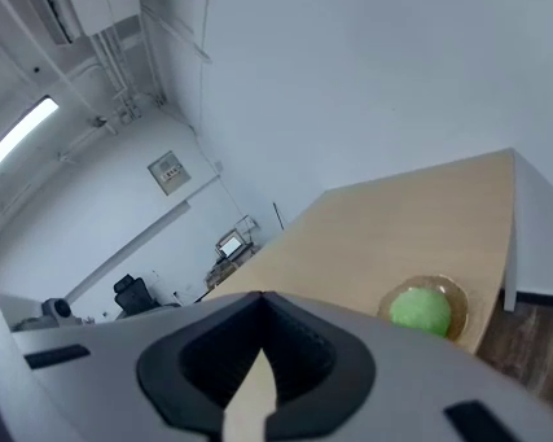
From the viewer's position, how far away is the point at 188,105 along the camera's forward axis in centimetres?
211.6

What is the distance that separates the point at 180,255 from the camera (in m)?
2.860

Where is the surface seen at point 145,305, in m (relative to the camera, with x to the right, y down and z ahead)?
(-1.841, 1.252, 2.379)

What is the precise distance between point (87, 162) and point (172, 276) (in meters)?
2.305

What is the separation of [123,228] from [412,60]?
3.492m

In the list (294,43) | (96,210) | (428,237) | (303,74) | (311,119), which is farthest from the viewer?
(96,210)

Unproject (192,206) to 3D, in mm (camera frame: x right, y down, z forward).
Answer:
(-1306, -208, 2868)

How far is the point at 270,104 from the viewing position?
41.65 inches

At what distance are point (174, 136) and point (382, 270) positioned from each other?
325.2cm

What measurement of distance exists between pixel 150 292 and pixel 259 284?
289.0cm

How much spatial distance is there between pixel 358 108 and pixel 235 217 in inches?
105.06

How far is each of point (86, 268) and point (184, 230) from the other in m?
1.789

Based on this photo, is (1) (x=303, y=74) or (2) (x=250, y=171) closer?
(1) (x=303, y=74)

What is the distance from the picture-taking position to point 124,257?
2.552 m

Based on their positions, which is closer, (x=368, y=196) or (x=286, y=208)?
(x=368, y=196)

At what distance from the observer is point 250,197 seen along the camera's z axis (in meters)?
2.735

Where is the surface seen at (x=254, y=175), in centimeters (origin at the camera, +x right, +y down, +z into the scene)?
(-23.6, -48.9, 206.2)

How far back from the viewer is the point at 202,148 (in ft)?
9.228

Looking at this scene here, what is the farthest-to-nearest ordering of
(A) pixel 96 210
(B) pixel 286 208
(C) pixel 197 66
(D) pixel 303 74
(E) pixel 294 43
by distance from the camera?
(A) pixel 96 210 > (B) pixel 286 208 > (C) pixel 197 66 > (D) pixel 303 74 > (E) pixel 294 43

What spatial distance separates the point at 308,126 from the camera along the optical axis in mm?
965

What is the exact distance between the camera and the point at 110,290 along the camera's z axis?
2.486m

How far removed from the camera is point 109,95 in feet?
5.816

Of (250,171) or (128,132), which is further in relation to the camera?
(128,132)
